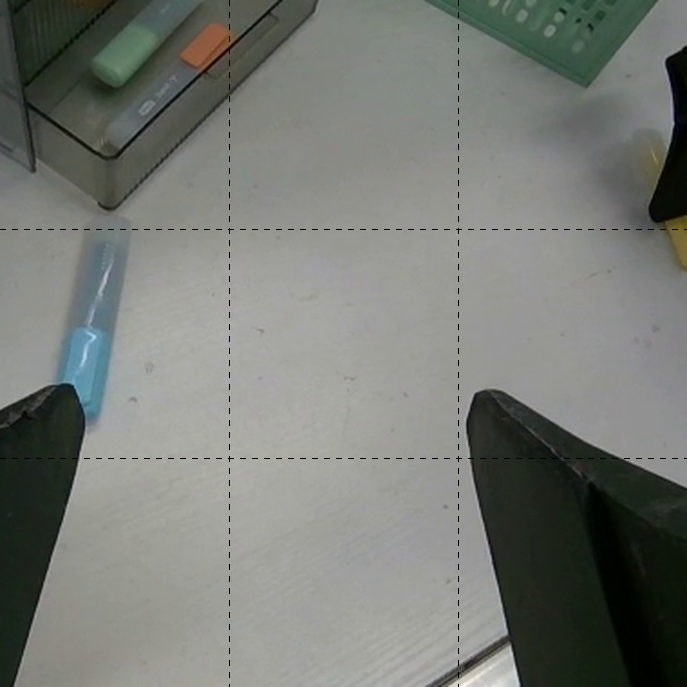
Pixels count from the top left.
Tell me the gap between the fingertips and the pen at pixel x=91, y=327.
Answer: ~9.4 inches
